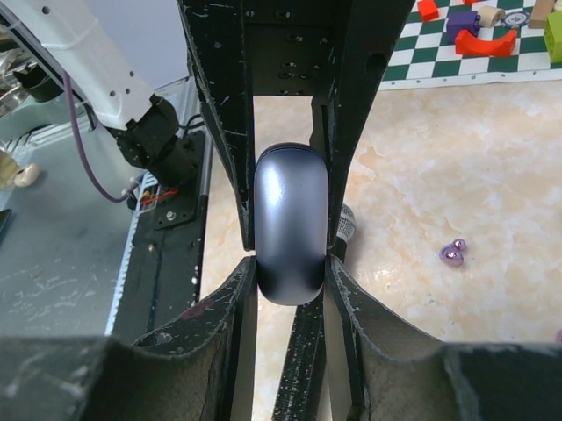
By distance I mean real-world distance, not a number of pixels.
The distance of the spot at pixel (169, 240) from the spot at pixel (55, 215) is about 290 mm.
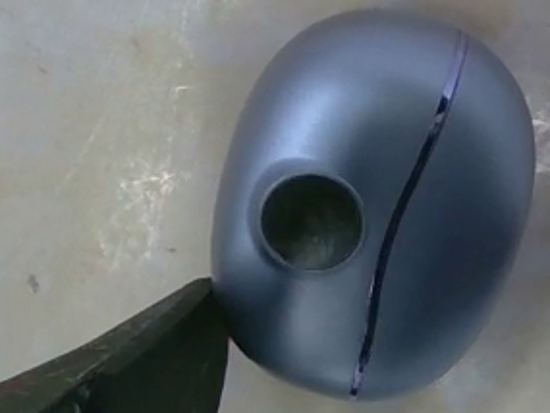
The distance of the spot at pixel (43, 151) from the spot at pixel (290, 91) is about 53 mm.
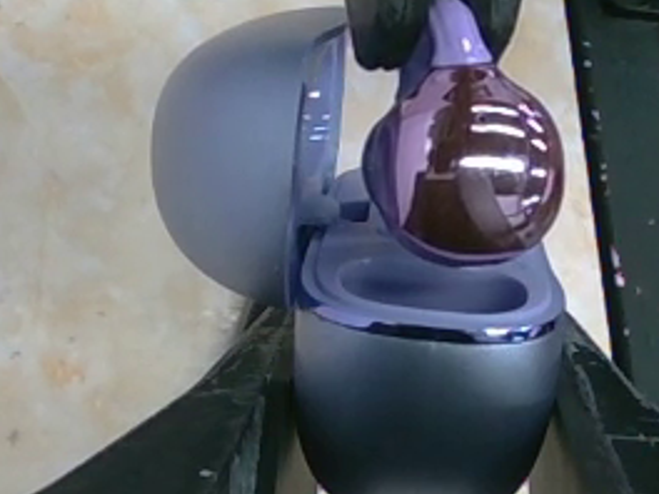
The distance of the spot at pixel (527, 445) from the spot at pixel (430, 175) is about 29 mm.
